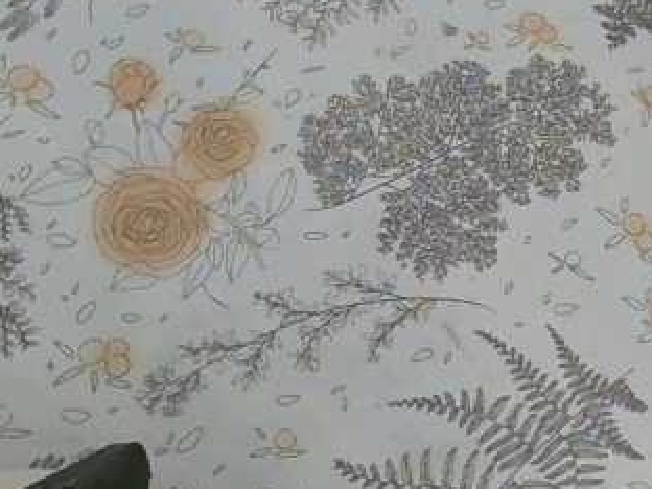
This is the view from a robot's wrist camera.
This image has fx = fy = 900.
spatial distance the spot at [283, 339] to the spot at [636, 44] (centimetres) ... 20.0
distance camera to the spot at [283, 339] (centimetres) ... 32.3
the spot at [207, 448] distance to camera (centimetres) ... 30.6
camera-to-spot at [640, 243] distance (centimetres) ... 35.1
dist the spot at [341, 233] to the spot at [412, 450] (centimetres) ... 8.5
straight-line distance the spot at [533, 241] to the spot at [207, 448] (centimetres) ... 14.6
